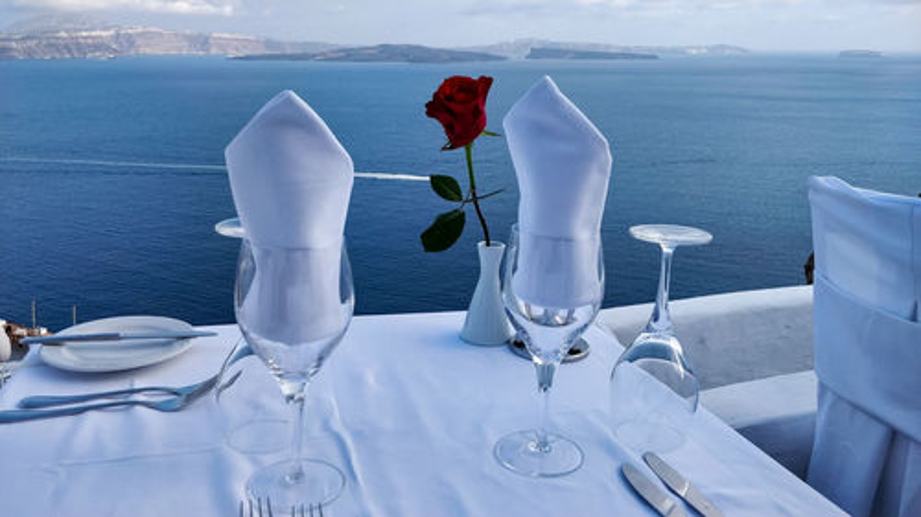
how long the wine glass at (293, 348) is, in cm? 20.7
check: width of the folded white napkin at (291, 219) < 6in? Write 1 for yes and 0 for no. 1
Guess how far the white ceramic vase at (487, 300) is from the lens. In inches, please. 45.5
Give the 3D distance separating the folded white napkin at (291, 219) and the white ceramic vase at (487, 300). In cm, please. 41.0
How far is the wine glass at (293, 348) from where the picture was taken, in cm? 80.0
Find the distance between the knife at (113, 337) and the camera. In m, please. 1.044
